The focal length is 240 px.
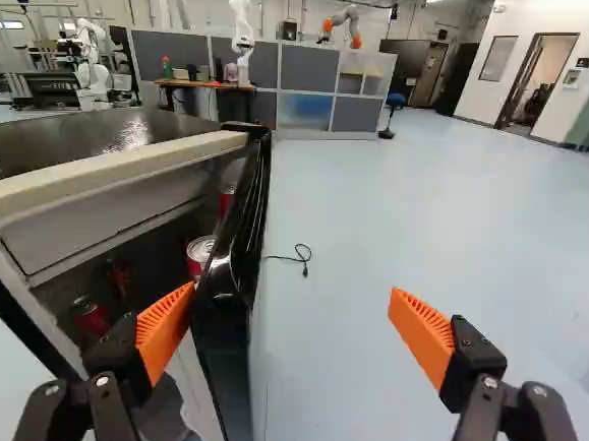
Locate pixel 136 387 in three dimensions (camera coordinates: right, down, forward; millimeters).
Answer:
(-74, 79, 108)

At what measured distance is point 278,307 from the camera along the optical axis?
1.103 m

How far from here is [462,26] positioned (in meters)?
7.299

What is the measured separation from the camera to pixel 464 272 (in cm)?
143.8

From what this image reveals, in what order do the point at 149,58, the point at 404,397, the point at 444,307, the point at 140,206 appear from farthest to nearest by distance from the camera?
the point at 149,58, the point at 444,307, the point at 404,397, the point at 140,206

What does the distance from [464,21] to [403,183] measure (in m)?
7.981

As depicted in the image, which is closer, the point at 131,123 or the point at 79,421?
the point at 79,421

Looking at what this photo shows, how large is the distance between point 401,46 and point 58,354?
942.3 cm

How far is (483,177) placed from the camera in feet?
9.945

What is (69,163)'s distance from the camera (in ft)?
0.998

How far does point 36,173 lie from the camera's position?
271 millimetres

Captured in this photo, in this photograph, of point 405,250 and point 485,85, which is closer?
point 405,250

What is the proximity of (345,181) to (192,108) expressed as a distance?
7.579ft

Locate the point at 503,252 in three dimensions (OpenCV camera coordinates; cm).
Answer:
(145.7, 22.7, 166.4)

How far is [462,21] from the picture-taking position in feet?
23.731

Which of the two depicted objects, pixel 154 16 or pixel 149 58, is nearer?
pixel 149 58

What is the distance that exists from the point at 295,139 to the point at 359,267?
3043 millimetres

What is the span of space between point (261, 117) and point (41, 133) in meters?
3.508

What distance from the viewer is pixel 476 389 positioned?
94 millimetres

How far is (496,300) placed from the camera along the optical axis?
125.8 cm

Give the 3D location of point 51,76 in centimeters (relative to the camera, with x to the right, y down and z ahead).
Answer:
(-412.9, -244.3, 415.1)

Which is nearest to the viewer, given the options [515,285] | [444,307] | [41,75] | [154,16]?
[444,307]

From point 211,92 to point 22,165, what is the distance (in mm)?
3442
